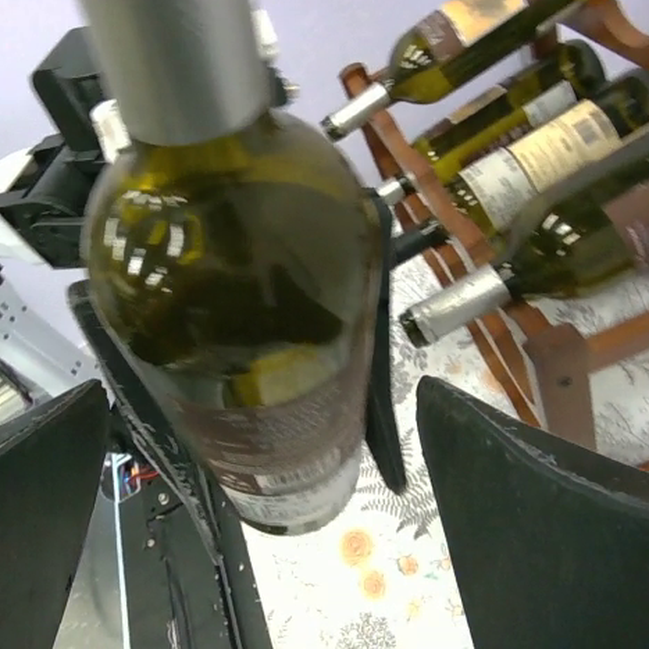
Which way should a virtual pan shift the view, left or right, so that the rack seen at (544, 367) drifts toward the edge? Left
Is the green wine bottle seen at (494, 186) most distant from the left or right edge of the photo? Left
